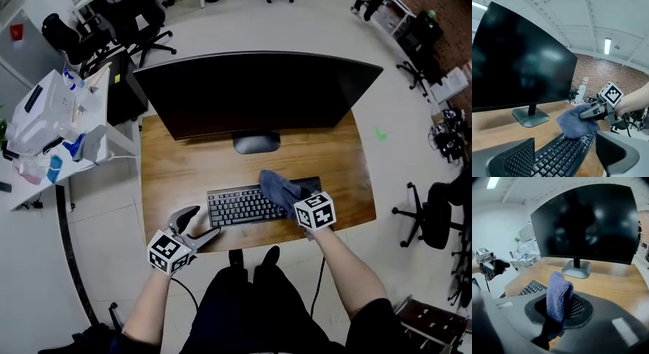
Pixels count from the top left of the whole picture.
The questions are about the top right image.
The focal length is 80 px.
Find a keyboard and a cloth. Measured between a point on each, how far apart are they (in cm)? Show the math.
Keyboard: at (561, 161), depth ≈ 21.6 cm
Cloth: at (576, 122), depth ≈ 33.4 cm
Gap in the image plane ≈ 11.7 cm
Depth gap = 33.4 - 21.6 = 11.8 cm
Total distance = sqrt(gap in the image plane^2 + depth gap^2) = sqrt(11.7^2 + 11.8^2) = 16.6 cm
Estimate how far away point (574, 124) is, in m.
0.332
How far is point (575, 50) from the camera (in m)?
4.251
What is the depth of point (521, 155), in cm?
7.2
